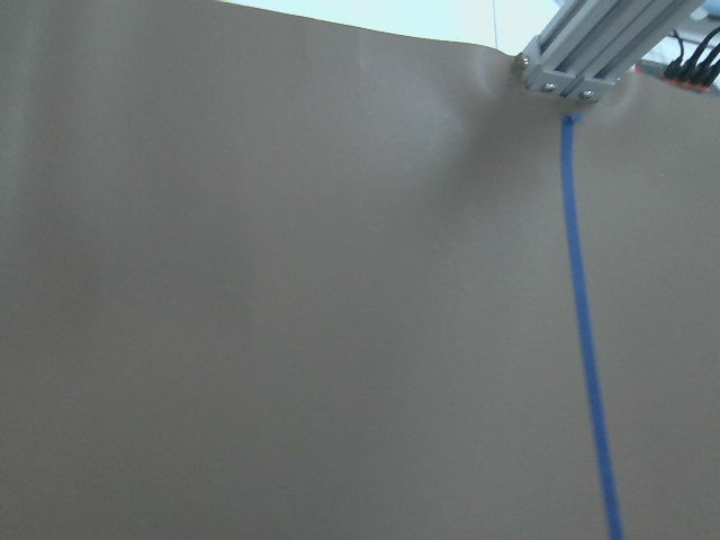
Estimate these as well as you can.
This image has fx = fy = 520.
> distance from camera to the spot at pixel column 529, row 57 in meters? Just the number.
0.419
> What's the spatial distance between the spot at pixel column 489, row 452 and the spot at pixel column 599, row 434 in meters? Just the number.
0.076
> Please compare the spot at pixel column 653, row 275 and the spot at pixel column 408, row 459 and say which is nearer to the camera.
spot at pixel column 408, row 459
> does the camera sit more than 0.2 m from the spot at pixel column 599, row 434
Yes
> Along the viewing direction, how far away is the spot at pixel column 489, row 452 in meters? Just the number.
0.333
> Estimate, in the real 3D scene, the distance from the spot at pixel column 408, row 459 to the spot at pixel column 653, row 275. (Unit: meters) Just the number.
0.223
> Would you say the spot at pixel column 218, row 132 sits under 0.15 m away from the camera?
No
